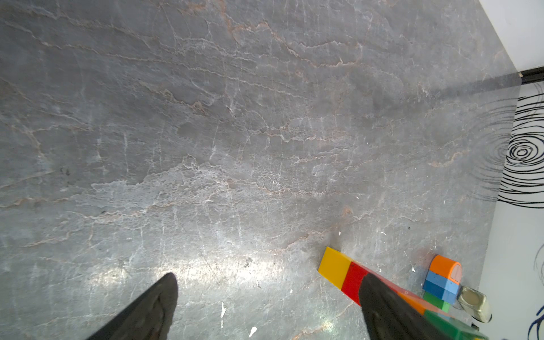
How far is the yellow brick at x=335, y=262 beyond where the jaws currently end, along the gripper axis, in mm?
Roughly 94 millimeters.
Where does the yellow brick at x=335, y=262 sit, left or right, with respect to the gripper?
Right.
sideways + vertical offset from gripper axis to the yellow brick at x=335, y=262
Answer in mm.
78 millimeters to the right / 104 millimeters down.
